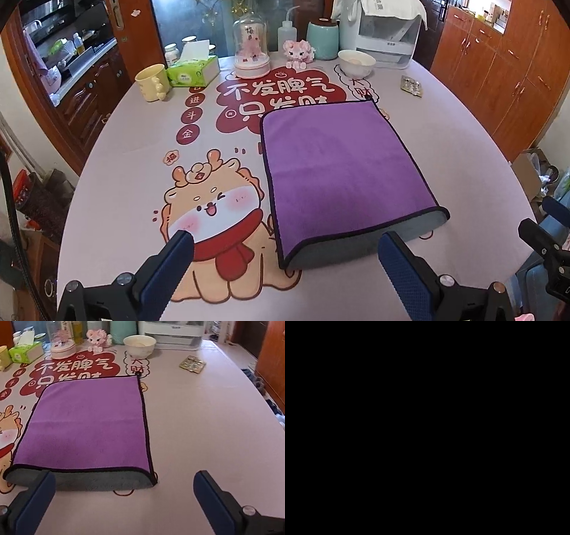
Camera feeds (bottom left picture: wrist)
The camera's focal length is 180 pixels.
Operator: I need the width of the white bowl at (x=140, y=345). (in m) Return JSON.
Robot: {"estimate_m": 0.097}
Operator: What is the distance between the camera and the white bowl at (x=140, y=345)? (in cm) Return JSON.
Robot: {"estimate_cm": 62.0}
